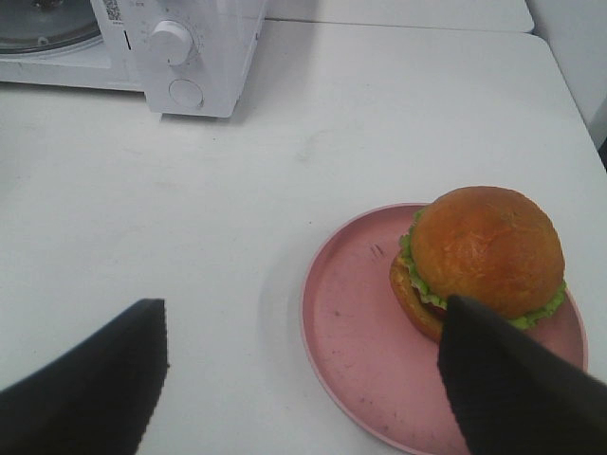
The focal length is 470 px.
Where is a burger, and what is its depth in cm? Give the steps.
Position in the image: (484, 257)
Edge pixels: (390, 273), (562, 248)
Span in the image = √((562 - 390)² + (273 - 248)²) = 174 px
Actual span ≈ 12.4 cm
Depth = focal length · actual span / span in the image = 470 · 12.4 / 174 = 33.5 cm
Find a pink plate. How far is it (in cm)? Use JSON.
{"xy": [360, 332], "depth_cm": 37.2}
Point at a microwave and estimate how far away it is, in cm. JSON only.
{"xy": [191, 48], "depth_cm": 45.4}
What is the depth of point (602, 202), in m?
0.477
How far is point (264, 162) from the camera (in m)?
0.505
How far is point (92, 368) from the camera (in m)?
0.083
